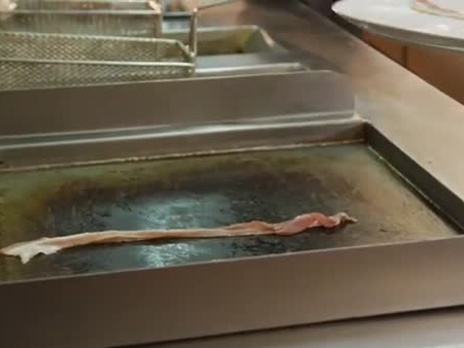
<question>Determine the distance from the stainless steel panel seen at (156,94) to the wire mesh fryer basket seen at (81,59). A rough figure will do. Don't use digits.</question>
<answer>Eighteen centimetres</answer>
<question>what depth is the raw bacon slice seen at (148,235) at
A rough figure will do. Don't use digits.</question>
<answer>One hundred twenty-six centimetres</answer>
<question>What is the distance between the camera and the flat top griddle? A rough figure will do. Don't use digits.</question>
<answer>One hundred thirty-three centimetres</answer>
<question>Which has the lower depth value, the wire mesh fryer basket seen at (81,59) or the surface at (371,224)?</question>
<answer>The surface at (371,224)</answer>
